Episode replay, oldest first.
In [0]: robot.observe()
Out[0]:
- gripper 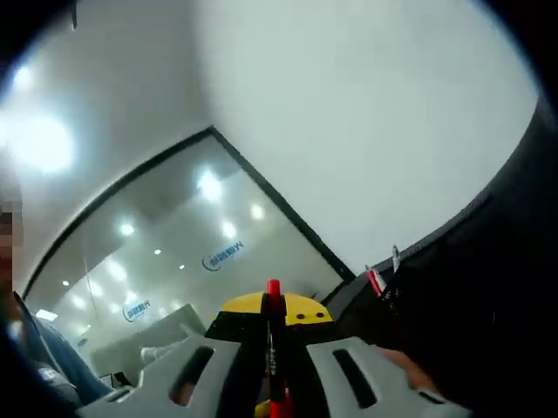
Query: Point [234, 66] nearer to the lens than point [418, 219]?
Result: nope
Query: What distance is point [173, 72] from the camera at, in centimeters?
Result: approx. 89.2 centimetres
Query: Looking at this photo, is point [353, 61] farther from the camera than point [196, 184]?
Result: nope
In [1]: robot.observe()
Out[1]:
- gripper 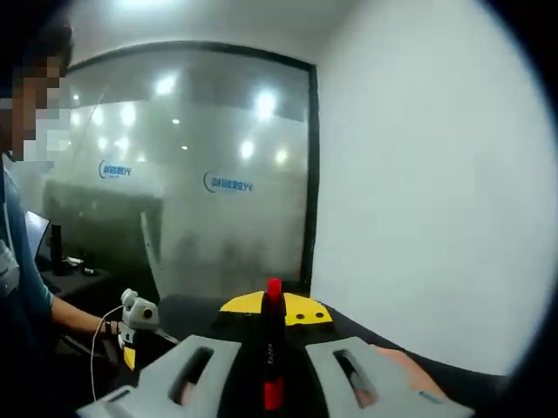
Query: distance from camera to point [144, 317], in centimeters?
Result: approx. 24.8 centimetres
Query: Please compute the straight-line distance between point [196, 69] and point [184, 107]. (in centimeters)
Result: approx. 34.2 centimetres
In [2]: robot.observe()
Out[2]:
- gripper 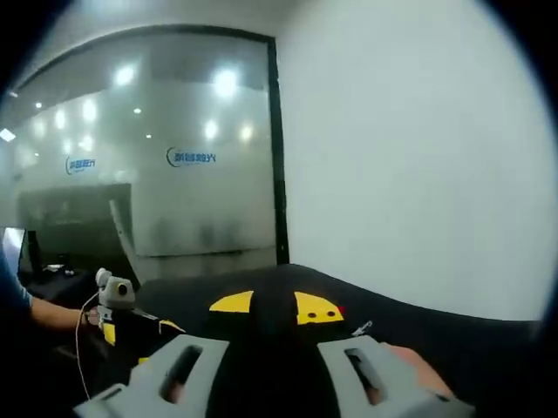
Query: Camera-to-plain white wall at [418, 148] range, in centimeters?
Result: approx. 32.6 centimetres
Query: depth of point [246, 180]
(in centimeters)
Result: approx. 89.4 centimetres
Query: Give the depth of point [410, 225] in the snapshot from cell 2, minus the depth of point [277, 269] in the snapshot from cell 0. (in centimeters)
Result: -54.7 centimetres
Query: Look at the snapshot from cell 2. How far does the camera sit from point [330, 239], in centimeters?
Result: approx. 65.5 centimetres
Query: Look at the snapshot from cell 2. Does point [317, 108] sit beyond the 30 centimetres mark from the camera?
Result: yep
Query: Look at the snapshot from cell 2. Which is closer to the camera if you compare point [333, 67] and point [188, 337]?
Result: point [188, 337]
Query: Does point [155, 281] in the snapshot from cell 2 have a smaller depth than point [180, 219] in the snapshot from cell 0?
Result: yep
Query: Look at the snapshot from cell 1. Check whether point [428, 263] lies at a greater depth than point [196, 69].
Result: nope
